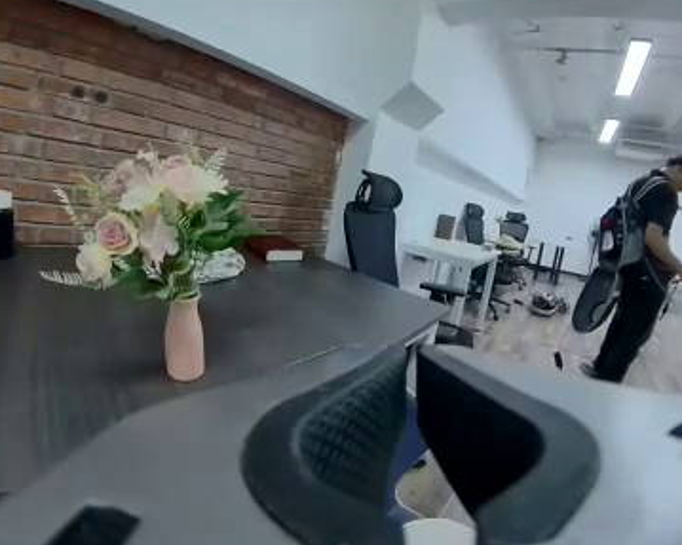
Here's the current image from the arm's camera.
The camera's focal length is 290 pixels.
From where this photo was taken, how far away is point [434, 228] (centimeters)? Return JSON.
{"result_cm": 249.4}
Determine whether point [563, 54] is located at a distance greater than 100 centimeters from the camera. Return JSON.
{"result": true}
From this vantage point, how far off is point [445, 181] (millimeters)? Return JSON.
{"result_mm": 2418}
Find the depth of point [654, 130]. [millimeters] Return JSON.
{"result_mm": 2722}
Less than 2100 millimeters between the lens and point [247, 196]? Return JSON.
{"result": true}
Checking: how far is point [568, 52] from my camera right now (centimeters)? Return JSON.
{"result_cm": 190.9}
